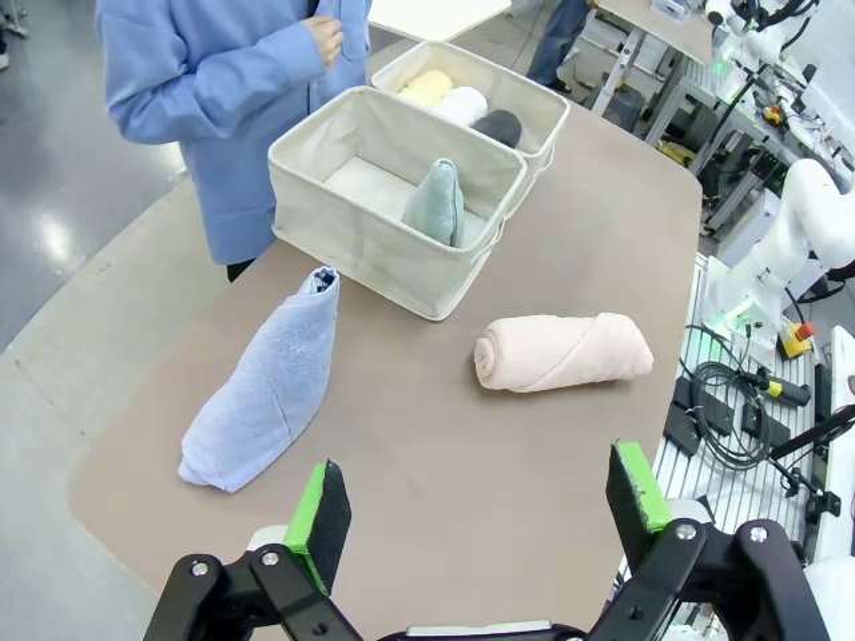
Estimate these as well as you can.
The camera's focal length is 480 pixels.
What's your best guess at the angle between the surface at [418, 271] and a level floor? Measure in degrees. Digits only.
88
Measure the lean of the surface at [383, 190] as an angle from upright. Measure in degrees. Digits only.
89
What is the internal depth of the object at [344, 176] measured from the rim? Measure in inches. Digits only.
5.1
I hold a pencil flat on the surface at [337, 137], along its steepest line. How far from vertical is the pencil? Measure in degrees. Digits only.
7
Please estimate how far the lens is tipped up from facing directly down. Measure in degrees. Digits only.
34
